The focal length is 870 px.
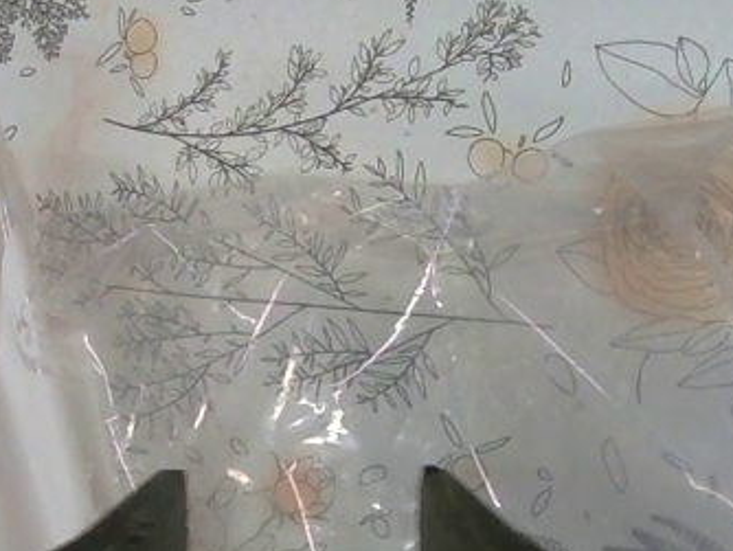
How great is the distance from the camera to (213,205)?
238mm

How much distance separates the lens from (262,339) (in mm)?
232

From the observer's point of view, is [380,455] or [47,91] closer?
[380,455]

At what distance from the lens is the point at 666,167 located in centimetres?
19.9

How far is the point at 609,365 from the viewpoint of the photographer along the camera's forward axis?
0.664 ft

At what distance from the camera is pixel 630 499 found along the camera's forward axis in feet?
0.656

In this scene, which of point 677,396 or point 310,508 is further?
point 310,508

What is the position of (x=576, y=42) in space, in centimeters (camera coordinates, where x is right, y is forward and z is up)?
(4.7, 20.6, 5.2)

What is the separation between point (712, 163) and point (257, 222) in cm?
11.1

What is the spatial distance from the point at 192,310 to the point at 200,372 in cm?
1.7

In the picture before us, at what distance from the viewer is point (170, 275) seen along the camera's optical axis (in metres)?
0.242

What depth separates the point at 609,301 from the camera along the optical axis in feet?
0.665

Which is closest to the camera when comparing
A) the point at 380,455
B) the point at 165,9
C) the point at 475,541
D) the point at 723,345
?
the point at 475,541

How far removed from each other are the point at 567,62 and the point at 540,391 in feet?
0.250

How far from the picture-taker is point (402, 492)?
0.717 feet

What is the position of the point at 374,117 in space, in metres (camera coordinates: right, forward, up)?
(0.002, 0.222, 0.039)

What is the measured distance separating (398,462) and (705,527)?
7.4cm
